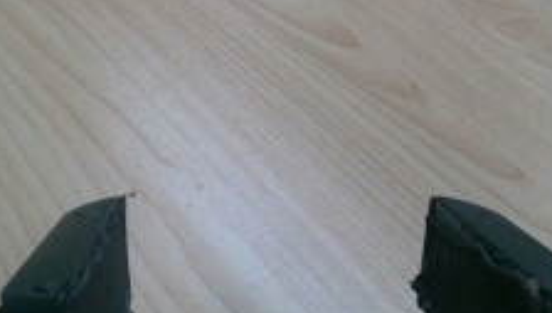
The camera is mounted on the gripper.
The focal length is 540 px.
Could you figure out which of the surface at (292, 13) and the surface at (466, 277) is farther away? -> The surface at (292, 13).
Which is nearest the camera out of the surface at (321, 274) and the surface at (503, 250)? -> The surface at (503, 250).
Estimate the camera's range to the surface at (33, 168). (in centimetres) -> 19.6 centimetres.
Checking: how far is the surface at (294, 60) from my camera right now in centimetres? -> 22.8 centimetres.
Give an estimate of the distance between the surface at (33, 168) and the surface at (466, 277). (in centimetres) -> 16.6 centimetres.
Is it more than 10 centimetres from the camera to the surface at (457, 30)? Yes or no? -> Yes.
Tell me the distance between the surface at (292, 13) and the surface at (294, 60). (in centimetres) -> 2.7 centimetres.
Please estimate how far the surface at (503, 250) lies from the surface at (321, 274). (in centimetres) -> 10.4 centimetres.
